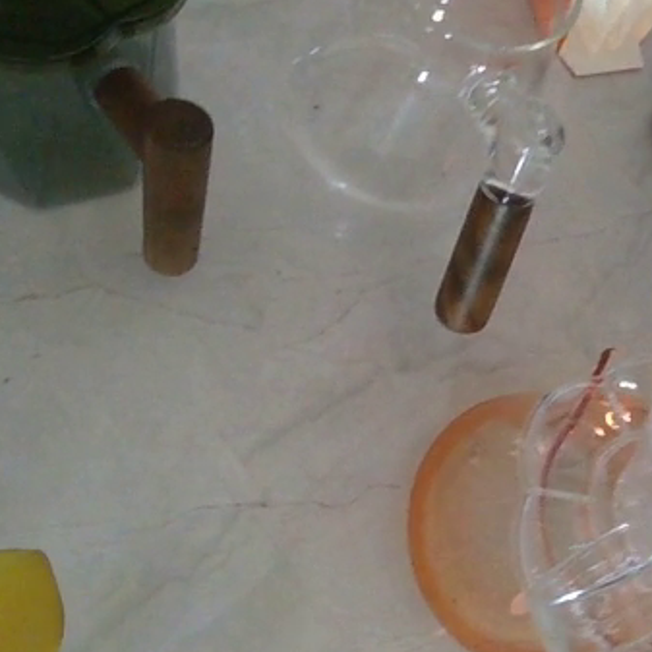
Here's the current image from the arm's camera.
Prompt: How far sideways must you move the gripper to be aligned with the wooden handle?
Response: right 0.017 m

Prompt: In the camera's picture, would you move the gripper up or down to point at the green dripper?
A: down B: up
Response: B

Prompt: You're trying to reach the green dripper. Move left or right?
A: right B: left
Response: B

Prompt: How far forward must the end effector still travel before its fingertips draw even with the green dripper?
A: 0.266 m B: 0.142 m C: 0.076 m D: 0.499 m
Response: B

Prompt: Tell me how much farther the gripper must advance to line up with the wooden handle.
A: 0.339 m B: 0.176 m
Response: B

